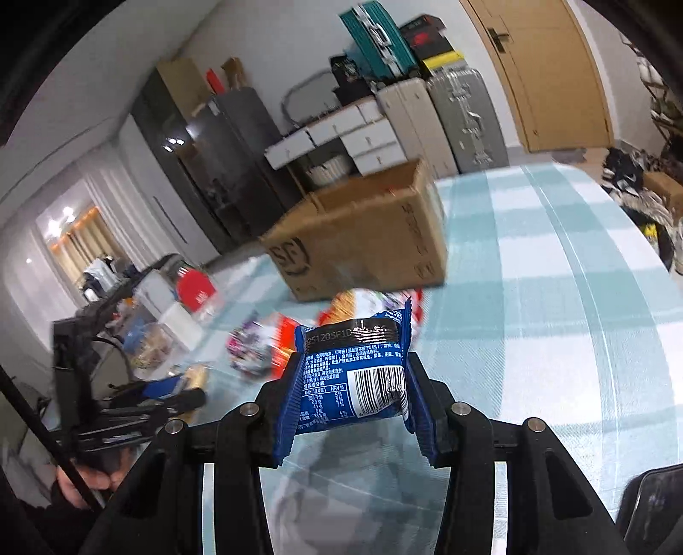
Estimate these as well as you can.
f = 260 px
(1) Estimate how far from the lens the spot at pixel (560, 405) is. [cm] Format: JSON
Solution: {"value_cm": 11.9}
(2) What is the depth value of the spot at pixel (321, 87)? [cm] Format: JSON
Solution: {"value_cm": 162.4}
(3) farther from camera: the spot at pixel (554, 424) or the spot at pixel (265, 498)? Format: JSON
Solution: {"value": "spot at pixel (265, 498)"}
(4) I'd like the distance from the camera to the spot at pixel (464, 156). [cm] Format: JSON
Solution: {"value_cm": 137.3}
